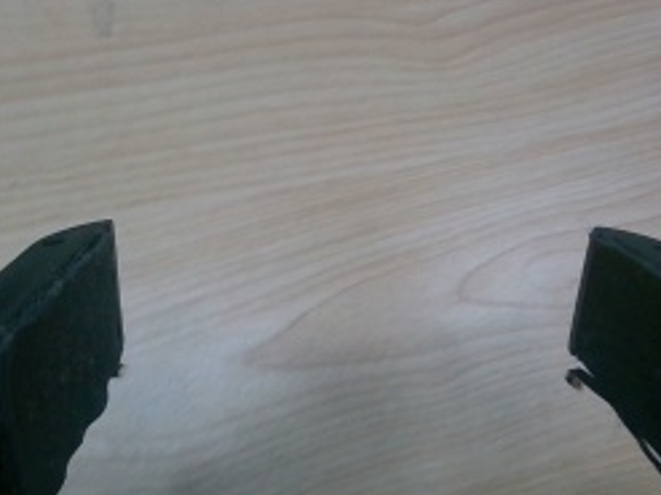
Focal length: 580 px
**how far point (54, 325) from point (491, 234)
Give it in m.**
Estimated: 0.13 meters.

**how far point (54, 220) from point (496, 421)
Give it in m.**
Estimated: 0.13 meters.

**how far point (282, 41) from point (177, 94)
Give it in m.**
Estimated: 0.05 meters.

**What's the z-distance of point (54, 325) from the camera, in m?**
Roughly 0.07 meters.

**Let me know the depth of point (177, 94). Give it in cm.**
The camera is 20 centimeters from point (177, 94).

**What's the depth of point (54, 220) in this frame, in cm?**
About 16 centimeters from the camera.

